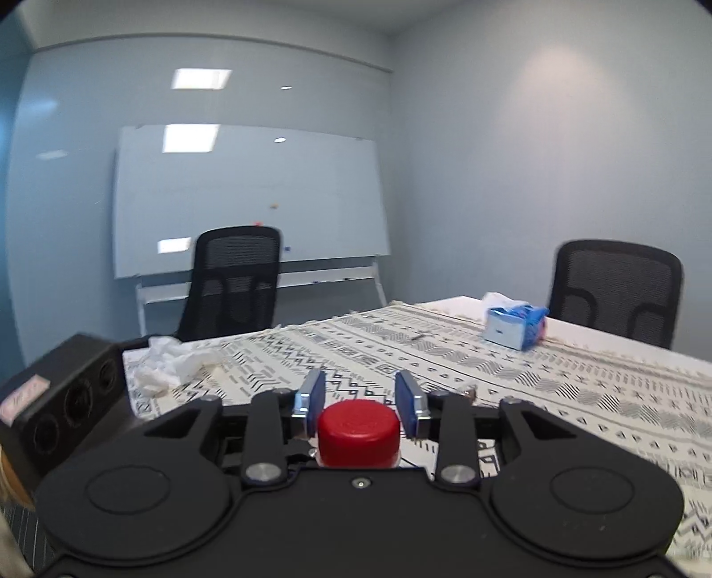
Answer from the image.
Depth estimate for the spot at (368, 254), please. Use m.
2.351 m
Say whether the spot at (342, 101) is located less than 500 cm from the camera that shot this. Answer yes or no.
yes
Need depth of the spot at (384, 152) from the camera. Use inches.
97.8 in
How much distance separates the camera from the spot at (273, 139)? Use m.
1.956 m
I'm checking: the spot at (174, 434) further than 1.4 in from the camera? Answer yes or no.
yes
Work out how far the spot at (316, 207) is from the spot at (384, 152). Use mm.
825 mm
